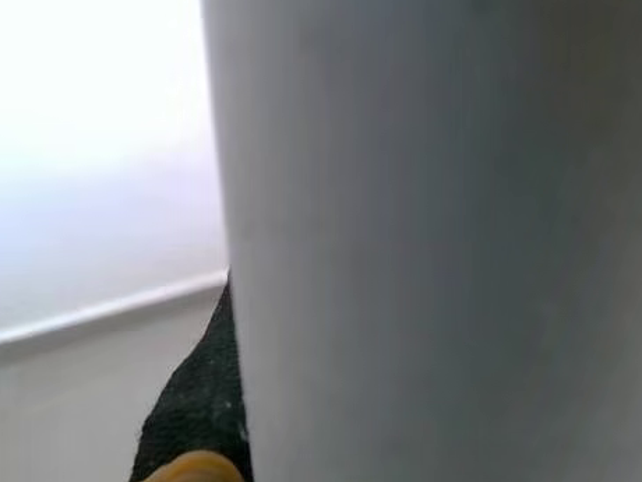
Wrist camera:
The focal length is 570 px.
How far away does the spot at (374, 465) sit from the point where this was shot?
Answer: 2.6 in
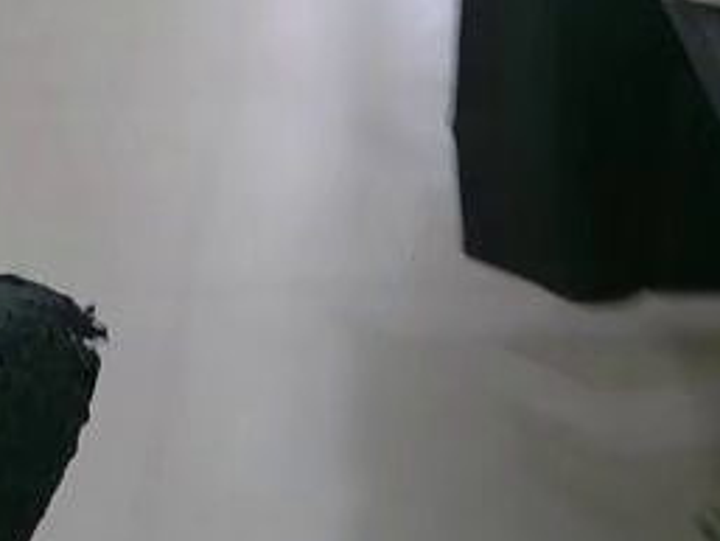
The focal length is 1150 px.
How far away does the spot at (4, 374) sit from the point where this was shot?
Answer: 3.3 in
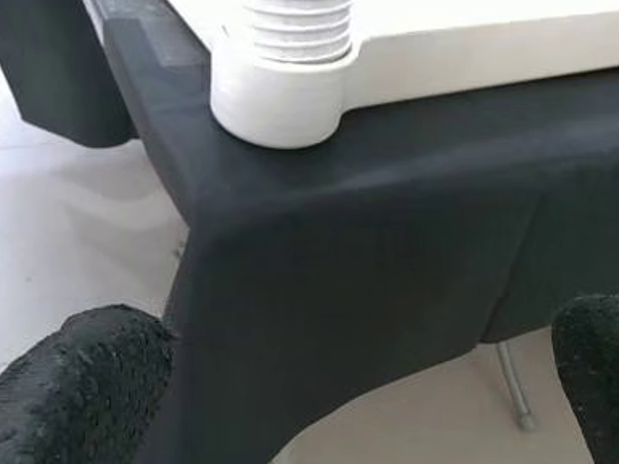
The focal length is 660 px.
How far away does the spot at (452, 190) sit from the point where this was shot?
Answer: 11.3 in
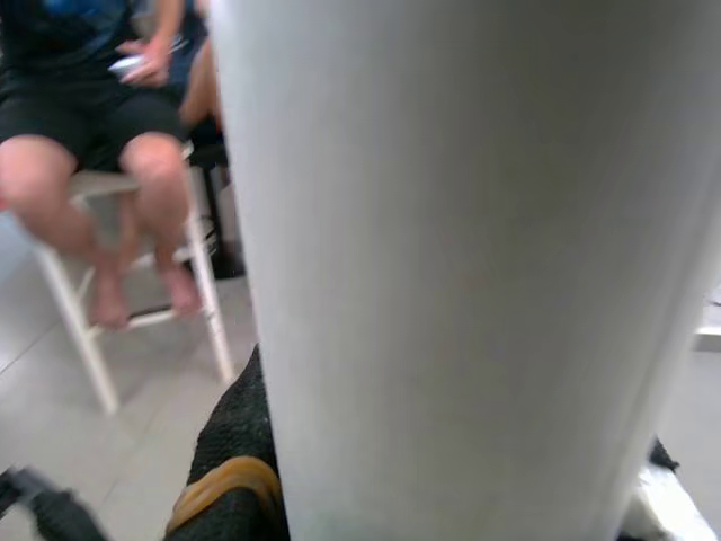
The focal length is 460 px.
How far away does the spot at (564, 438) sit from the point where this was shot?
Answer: 2.4 in
